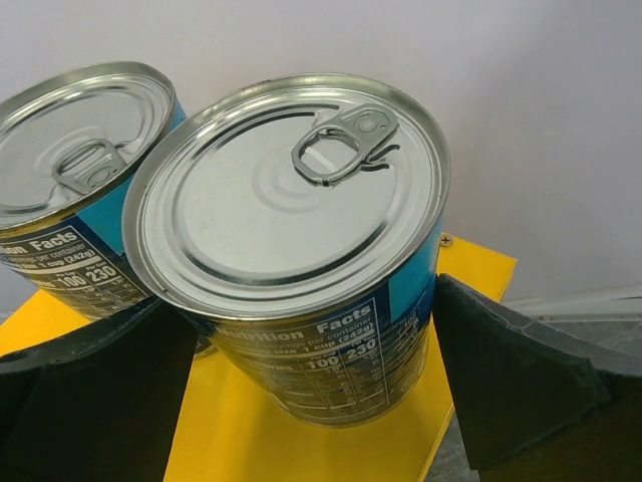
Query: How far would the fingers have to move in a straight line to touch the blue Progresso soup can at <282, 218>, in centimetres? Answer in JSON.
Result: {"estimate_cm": 5.9}
